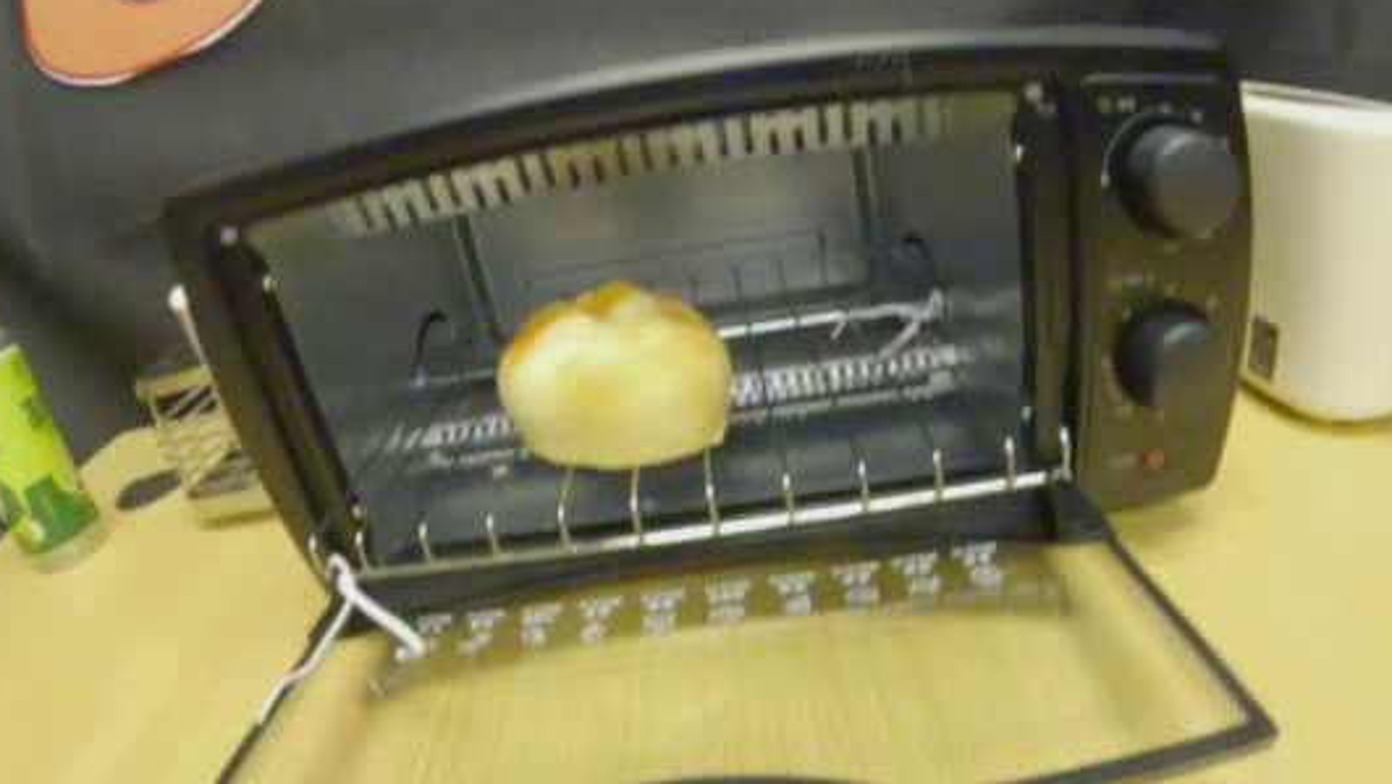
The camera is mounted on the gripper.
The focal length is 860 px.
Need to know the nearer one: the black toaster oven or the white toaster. It looks like the white toaster is nearer.
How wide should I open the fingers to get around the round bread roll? 0.069 m
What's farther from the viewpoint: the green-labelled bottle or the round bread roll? The green-labelled bottle is further.
